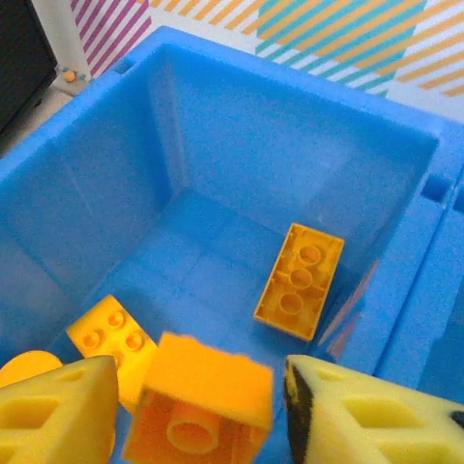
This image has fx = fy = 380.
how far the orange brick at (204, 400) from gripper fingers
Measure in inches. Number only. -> 0.3
